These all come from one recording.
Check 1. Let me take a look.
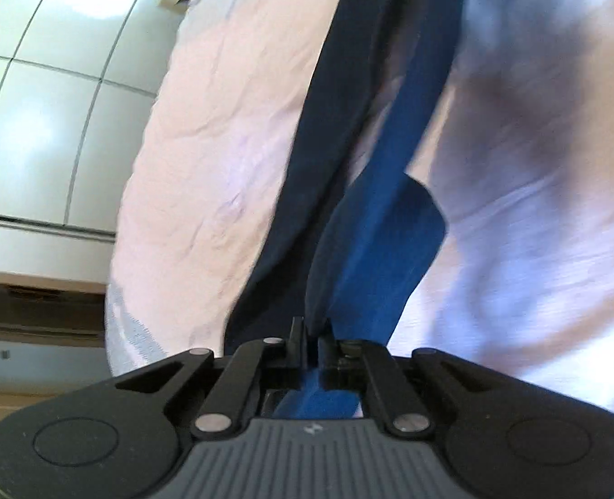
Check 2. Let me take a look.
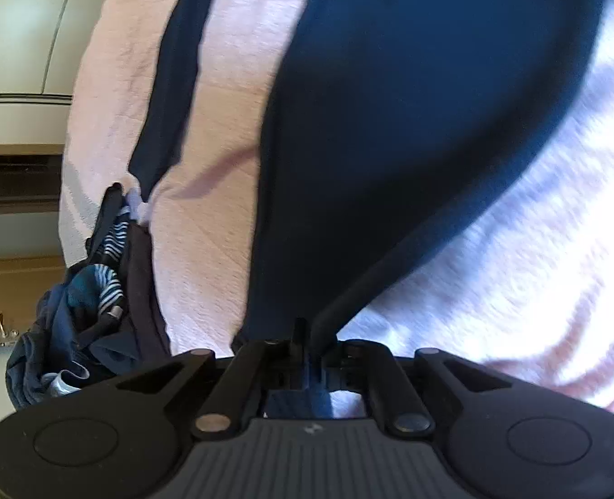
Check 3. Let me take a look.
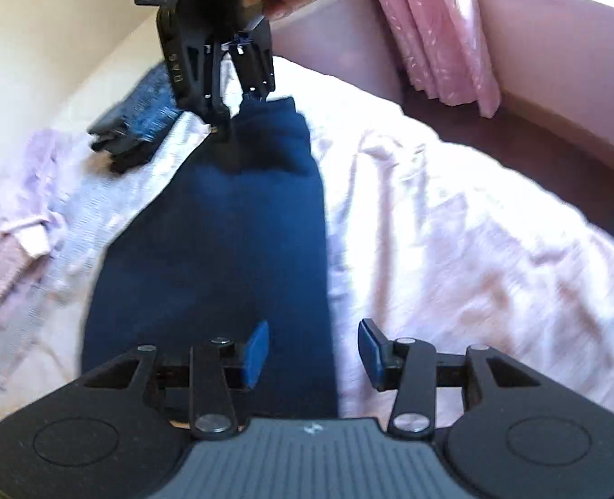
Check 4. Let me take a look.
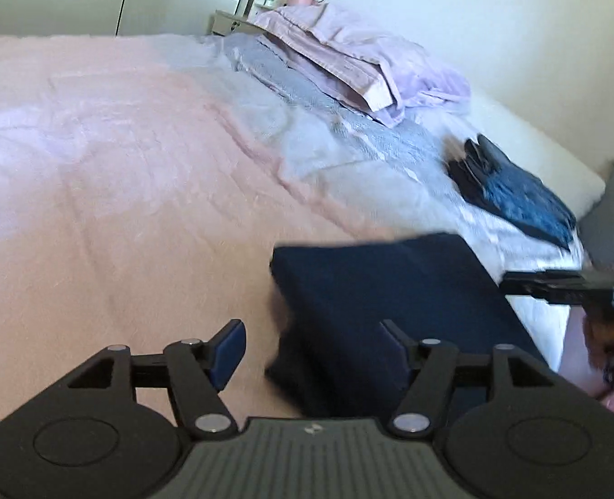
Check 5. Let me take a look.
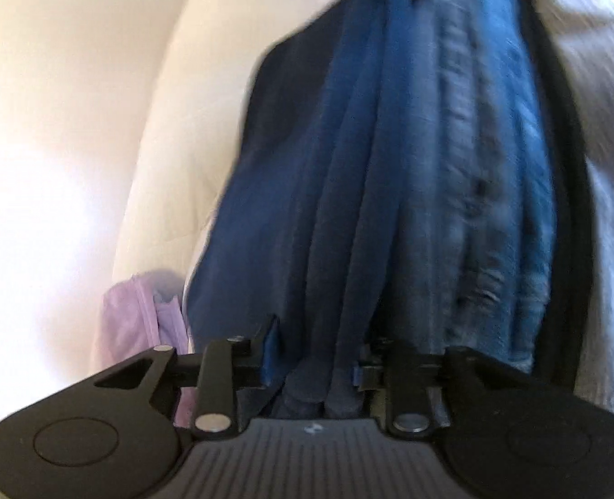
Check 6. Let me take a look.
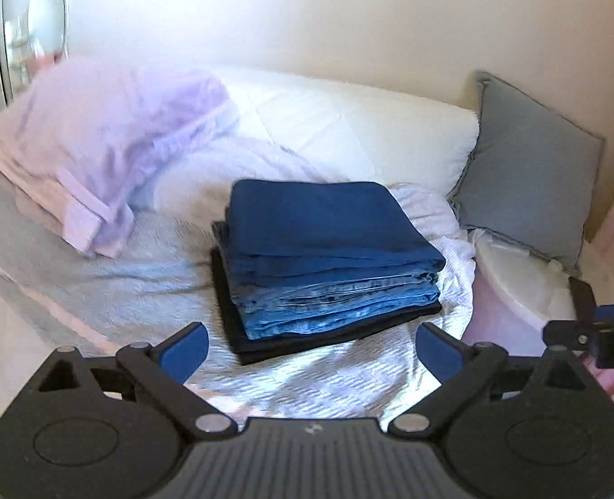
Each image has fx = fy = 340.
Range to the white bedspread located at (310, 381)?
About 41.5 cm.
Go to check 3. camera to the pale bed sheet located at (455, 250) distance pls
About 19.6 cm.
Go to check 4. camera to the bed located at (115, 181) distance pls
About 35.4 cm.
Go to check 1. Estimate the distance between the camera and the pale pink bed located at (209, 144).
About 63.3 cm.
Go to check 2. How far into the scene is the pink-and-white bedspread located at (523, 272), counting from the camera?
About 10.8 cm.
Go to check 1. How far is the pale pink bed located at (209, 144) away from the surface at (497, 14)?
About 55.0 cm.
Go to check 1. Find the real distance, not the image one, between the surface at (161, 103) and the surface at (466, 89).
About 95.0 cm.
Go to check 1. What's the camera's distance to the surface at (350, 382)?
About 9.8 cm.
